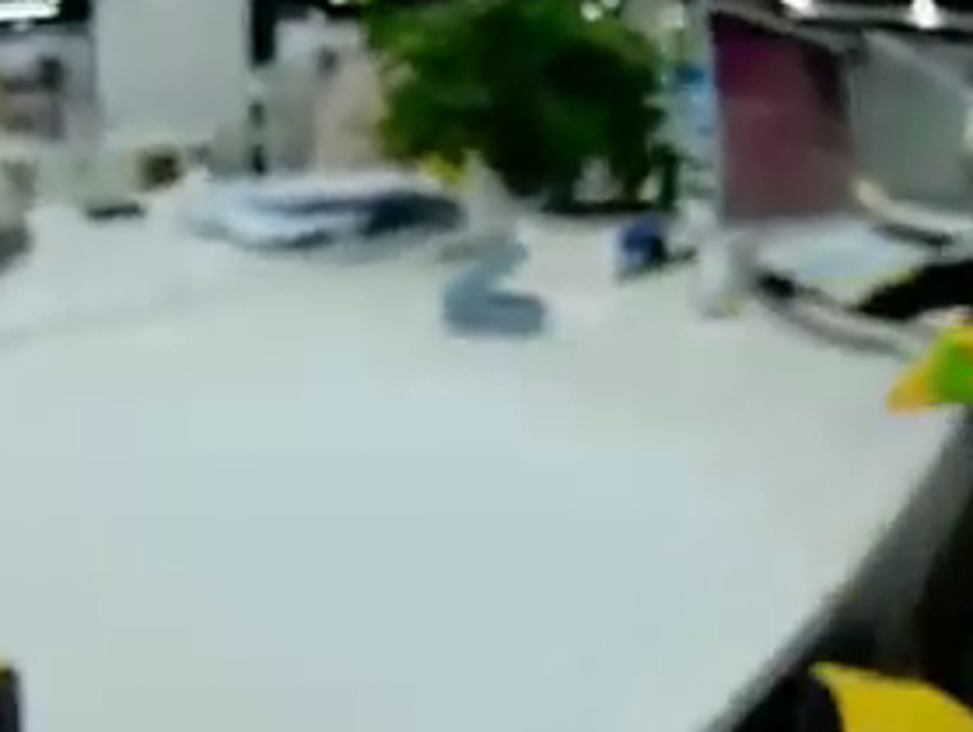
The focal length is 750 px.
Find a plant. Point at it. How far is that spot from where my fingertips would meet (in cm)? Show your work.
Where the fingertips would meet: pixel (424, 624), depth: about 12.4 cm
Plant: pixel (533, 85), depth: about 62.7 cm
Ahead = object depth - fingertip depth = 62.7 - 12.4 = 50.3 cm
Right of the fingertips: about 8.5 cm
Down from the fingertips: about -26.9 cm
Total distance = sqrt(ahead^2 + right^2 + down^2) = sqrt(50.3^2 + 8.5^2 + (-26.9)^2) = 57.7 cm
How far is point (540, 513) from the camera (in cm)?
29.0
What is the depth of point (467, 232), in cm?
78.2
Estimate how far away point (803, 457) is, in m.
0.330
